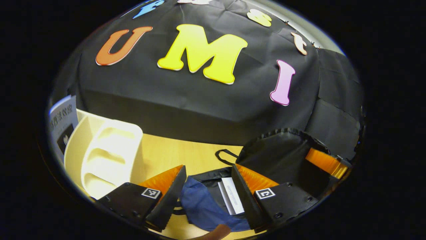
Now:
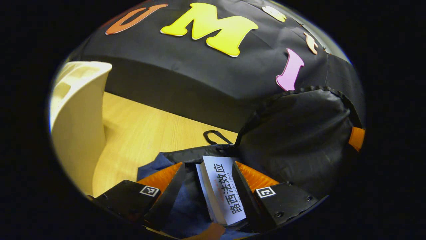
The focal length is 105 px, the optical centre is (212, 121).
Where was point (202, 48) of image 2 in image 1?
[201, 80]
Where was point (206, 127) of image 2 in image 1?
[216, 148]
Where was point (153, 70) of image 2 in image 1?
[163, 108]
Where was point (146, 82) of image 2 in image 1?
[160, 118]
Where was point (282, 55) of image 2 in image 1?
[273, 68]
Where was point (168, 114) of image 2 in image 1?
[184, 142]
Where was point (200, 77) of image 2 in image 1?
[205, 109]
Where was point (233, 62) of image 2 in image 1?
[230, 89]
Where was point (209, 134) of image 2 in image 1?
[219, 154]
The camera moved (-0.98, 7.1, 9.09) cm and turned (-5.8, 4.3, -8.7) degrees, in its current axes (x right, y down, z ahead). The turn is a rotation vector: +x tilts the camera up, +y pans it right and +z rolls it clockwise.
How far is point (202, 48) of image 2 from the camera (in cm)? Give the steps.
Same point in image 1: (201, 80)
Lens distortion: too large to triangulate
Depth ≈ 29.3 cm
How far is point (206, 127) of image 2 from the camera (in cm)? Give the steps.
Same point in image 1: (216, 148)
Lens distortion: too large to triangulate
Depth ≈ 46.4 cm
